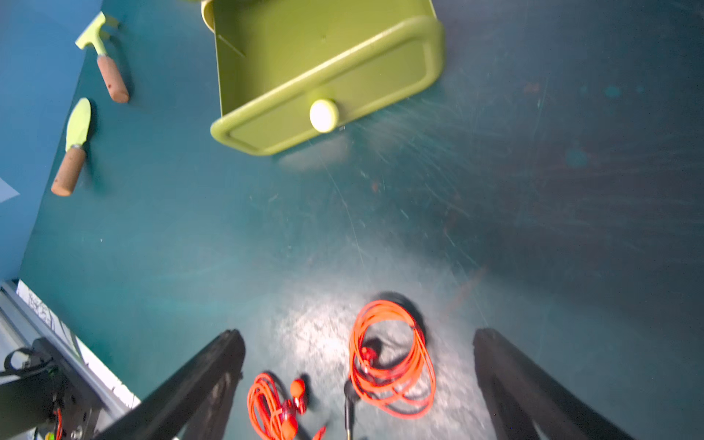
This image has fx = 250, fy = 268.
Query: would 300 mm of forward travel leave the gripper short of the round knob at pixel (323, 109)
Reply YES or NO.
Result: NO
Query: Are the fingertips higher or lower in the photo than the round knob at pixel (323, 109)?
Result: lower
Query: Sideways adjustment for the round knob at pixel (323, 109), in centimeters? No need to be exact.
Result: left by 2 cm
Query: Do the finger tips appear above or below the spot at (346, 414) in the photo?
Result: above
